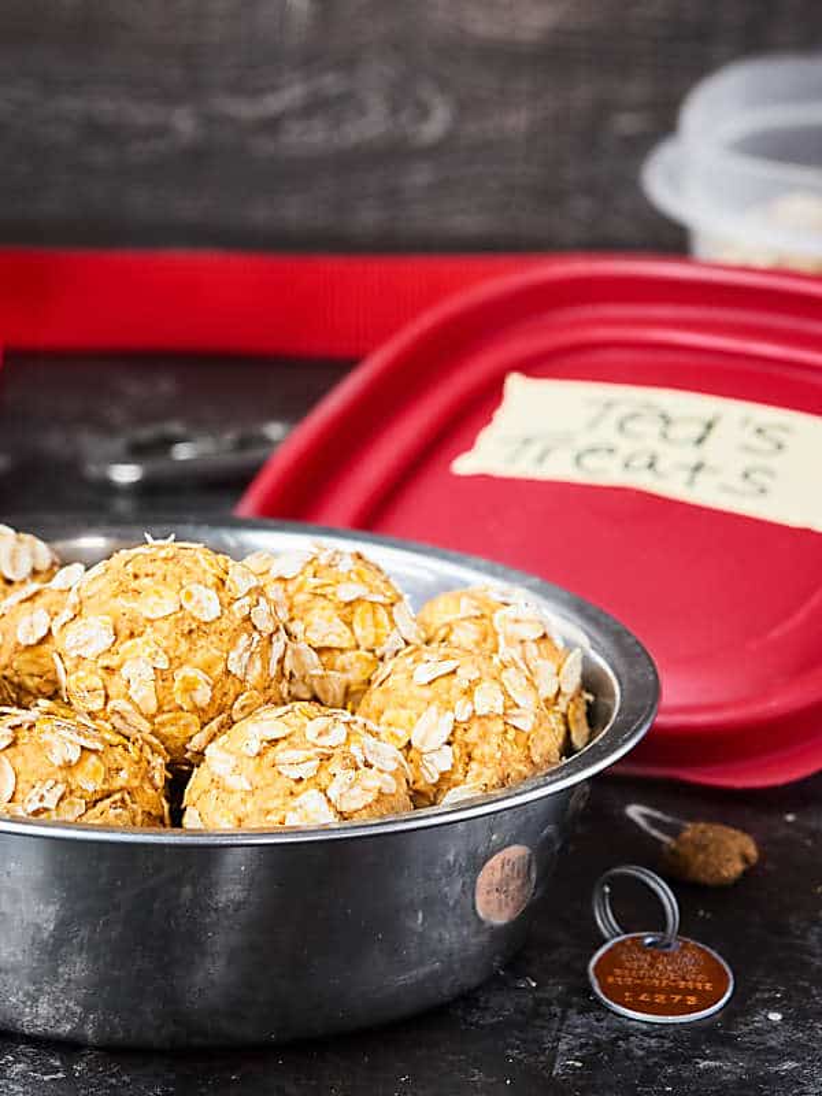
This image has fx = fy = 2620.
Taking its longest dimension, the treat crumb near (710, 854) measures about 1.9 cm.
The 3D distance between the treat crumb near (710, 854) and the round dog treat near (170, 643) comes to 12.0 cm.
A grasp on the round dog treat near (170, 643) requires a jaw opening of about 3.9 cm.
